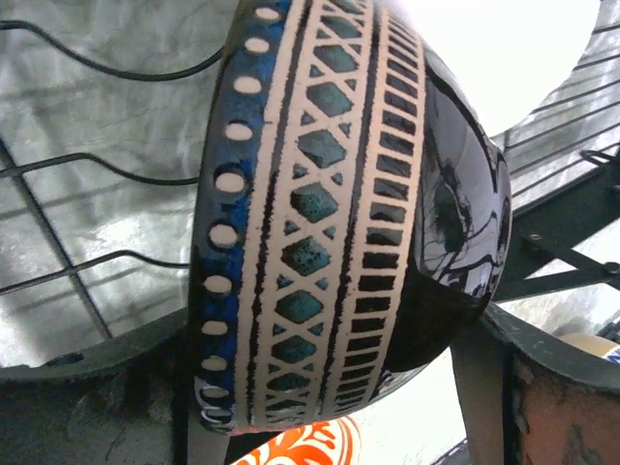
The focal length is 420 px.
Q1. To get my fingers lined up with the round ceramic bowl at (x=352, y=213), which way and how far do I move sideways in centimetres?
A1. 0.4 cm right

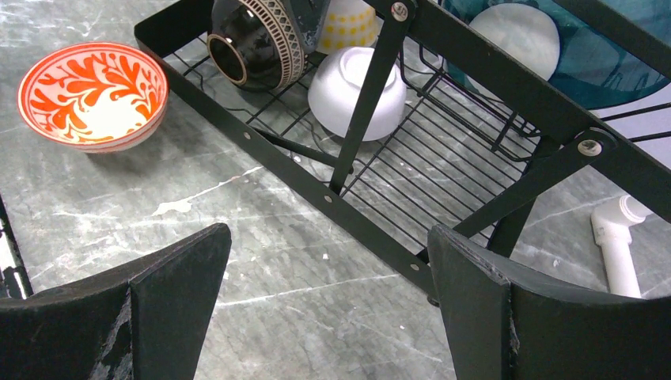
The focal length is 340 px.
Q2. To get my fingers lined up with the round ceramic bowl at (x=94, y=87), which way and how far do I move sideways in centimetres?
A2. 24.1 cm left

